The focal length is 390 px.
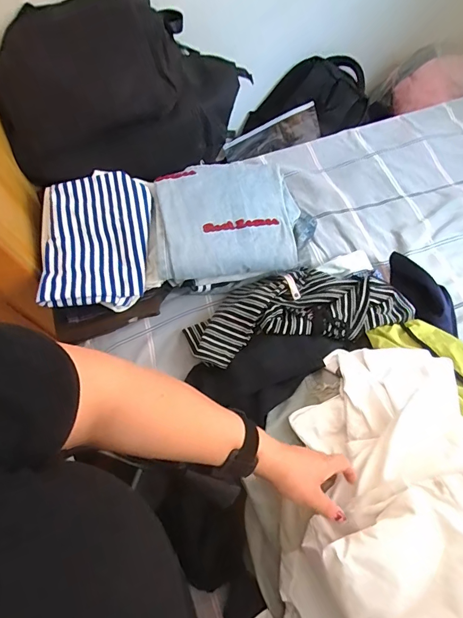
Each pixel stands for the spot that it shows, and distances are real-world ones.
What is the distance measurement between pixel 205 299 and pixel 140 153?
1.180ft

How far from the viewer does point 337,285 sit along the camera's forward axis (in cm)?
81.4

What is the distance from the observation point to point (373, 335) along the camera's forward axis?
741 mm

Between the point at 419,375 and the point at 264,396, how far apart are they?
245 millimetres

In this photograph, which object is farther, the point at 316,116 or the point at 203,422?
the point at 316,116

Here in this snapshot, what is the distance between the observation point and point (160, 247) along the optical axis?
2.481 feet

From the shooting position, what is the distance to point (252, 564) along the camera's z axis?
58.3cm

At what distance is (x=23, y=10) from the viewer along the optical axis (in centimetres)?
85.2

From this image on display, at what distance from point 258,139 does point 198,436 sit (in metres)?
1.114

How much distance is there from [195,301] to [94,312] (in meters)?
0.215

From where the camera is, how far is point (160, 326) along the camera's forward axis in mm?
846

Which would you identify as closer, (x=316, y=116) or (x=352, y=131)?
(x=352, y=131)

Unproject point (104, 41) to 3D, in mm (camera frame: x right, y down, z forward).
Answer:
(-307, -645, 949)

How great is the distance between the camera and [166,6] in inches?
38.33

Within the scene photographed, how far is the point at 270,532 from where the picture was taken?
21.91 inches

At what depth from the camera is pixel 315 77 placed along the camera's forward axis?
1.183 m

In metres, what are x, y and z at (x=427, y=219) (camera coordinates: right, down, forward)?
(0.459, -0.210, 0.914)

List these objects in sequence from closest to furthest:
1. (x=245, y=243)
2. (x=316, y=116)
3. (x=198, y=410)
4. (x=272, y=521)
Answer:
(x=198, y=410) < (x=272, y=521) < (x=245, y=243) < (x=316, y=116)

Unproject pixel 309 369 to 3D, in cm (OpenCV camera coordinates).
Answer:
(13.7, 10.6, 68.7)

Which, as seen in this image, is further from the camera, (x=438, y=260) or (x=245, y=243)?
(x=438, y=260)

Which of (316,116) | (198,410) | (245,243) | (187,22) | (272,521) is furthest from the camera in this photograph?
(316,116)

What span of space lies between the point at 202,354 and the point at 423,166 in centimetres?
72.9

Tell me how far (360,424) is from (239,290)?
40.3 cm
